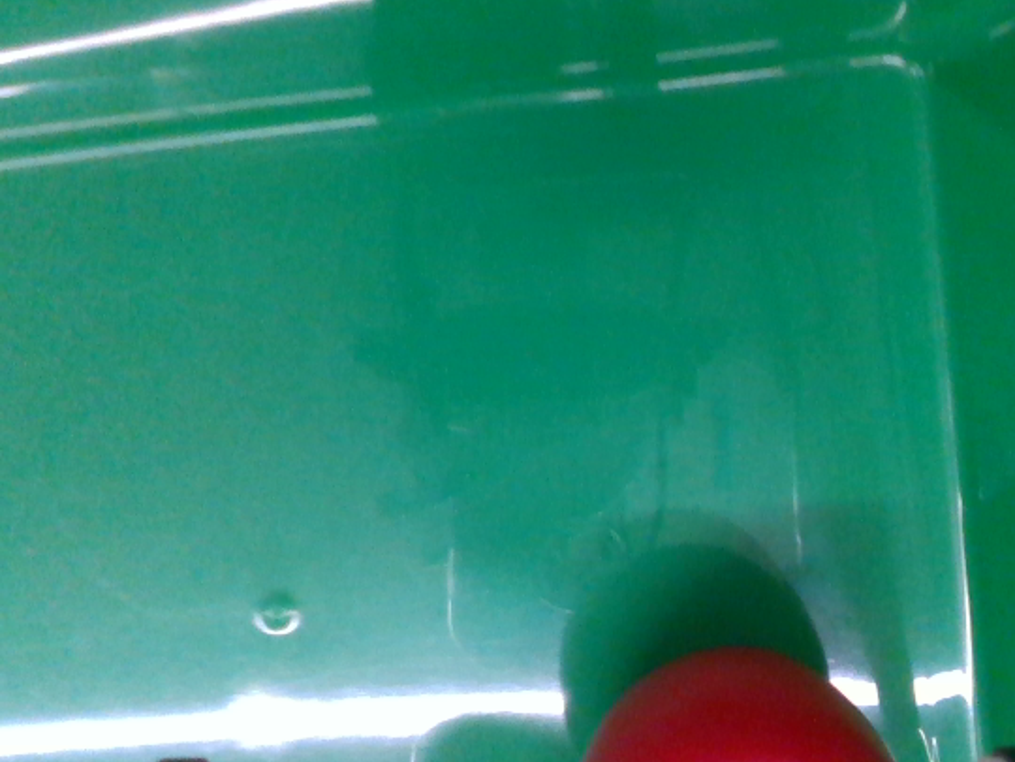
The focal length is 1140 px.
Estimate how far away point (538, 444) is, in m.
0.280
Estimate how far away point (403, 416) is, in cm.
27.6
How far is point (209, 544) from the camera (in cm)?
27.8
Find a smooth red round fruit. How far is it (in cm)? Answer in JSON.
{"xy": [728, 727], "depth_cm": 24.1}
